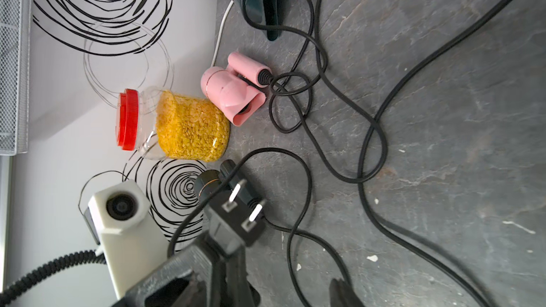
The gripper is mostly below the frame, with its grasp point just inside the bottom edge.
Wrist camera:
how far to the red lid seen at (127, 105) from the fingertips Estimated at 43.3 centimeters.
